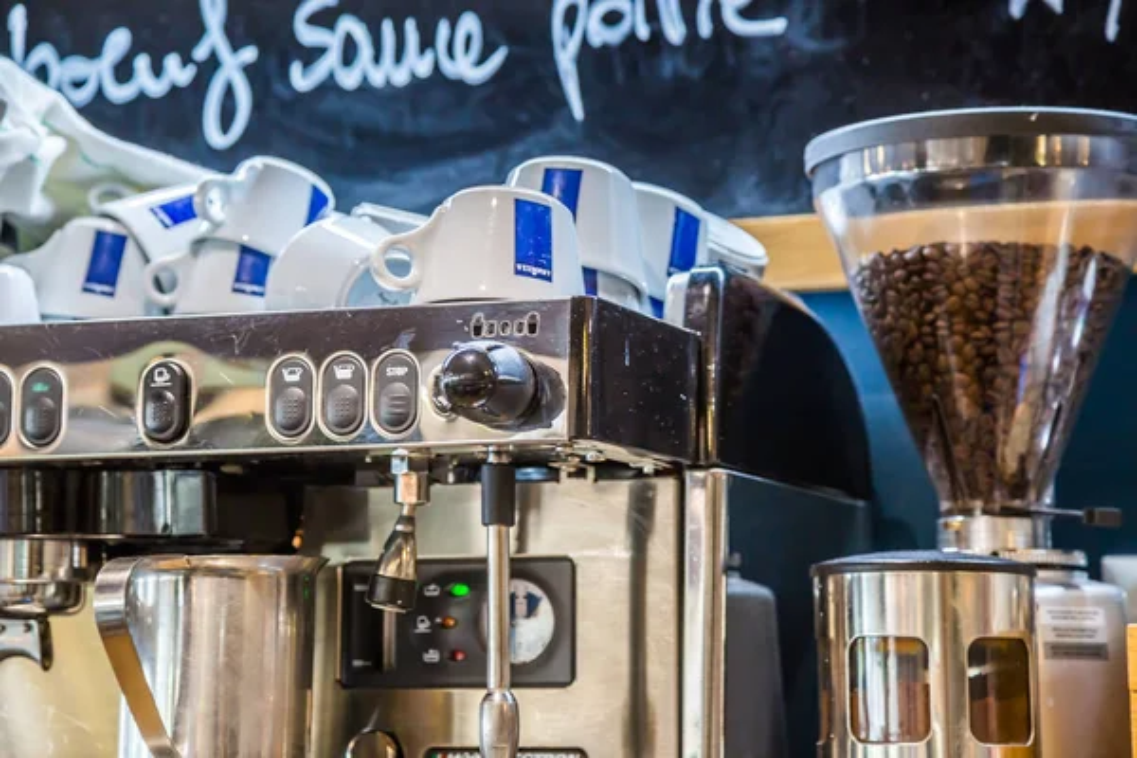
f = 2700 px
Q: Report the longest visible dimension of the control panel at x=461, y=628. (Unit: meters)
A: close to 0.133m
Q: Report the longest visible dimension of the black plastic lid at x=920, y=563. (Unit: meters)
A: close to 0.118m
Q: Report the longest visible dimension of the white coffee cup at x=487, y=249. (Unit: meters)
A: close to 0.111m
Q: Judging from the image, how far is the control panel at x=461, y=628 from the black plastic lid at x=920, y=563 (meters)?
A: Approximately 0.272m.
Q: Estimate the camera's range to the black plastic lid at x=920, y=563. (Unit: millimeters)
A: Approximately 1421mm.
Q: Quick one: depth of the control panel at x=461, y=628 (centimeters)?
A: It's about 152.9cm away.
